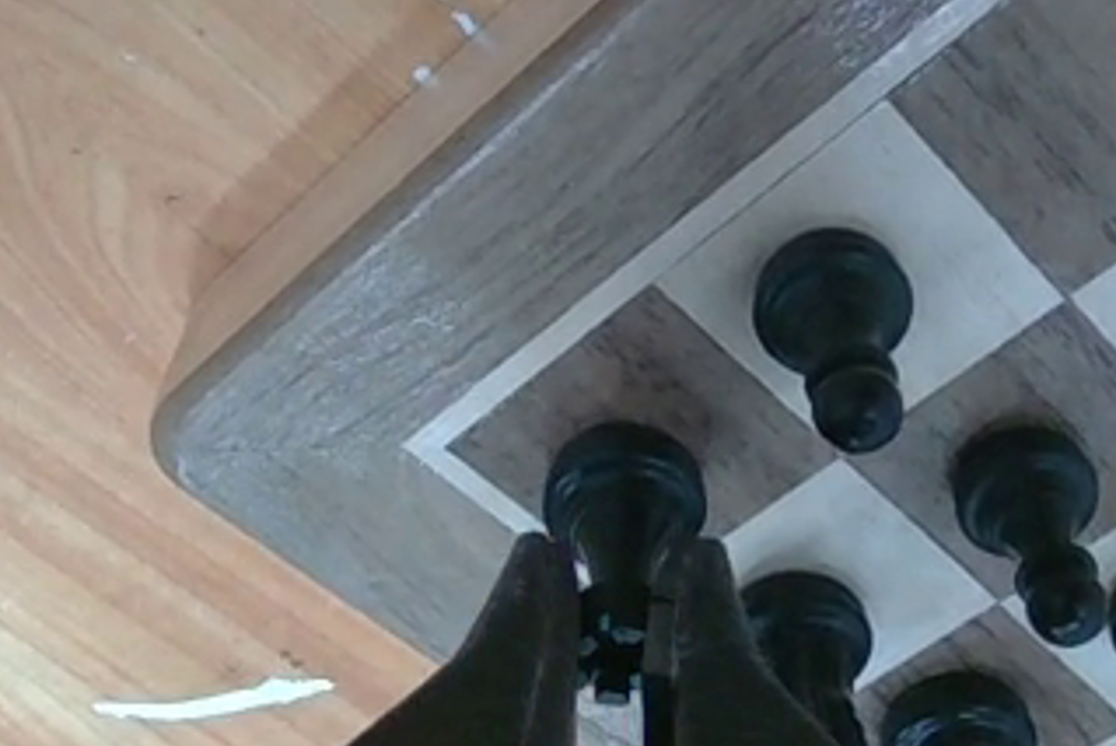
Determine the physical width of the black pawn @ (834,295). Give it in centimeters.
Answer:
I'd estimate 1.4 centimeters.
Give the depth of the black pawn @ (834,295) relative to the camera. Give it in centimeters.
Answer:
Maybe 14.6 centimeters.
